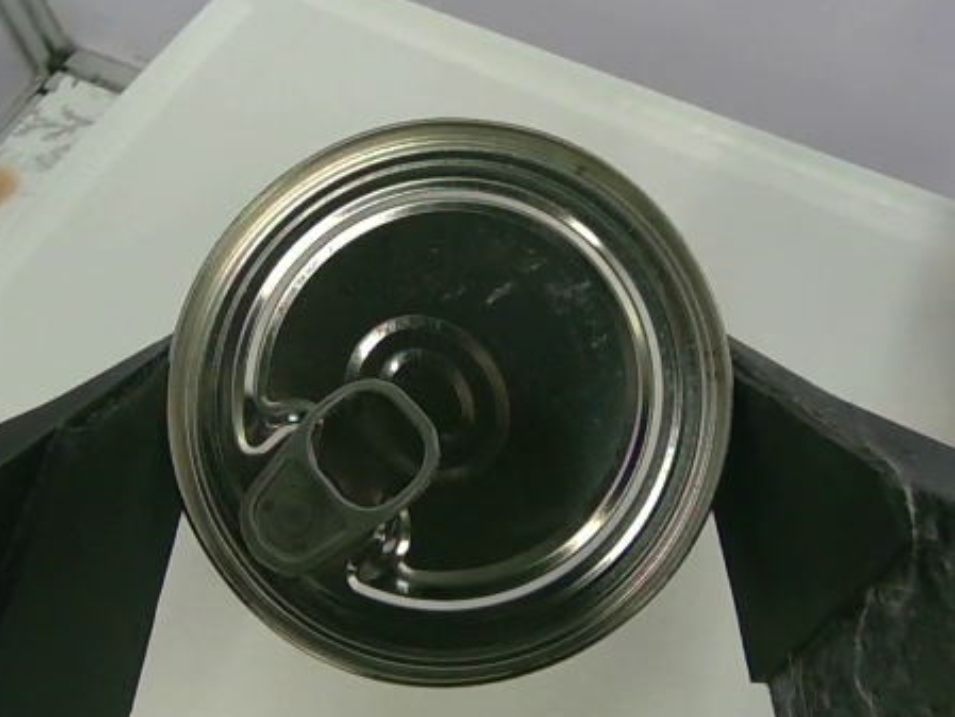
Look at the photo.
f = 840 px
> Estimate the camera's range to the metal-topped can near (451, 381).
around 0.119 m
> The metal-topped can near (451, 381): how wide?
around 0.077 m
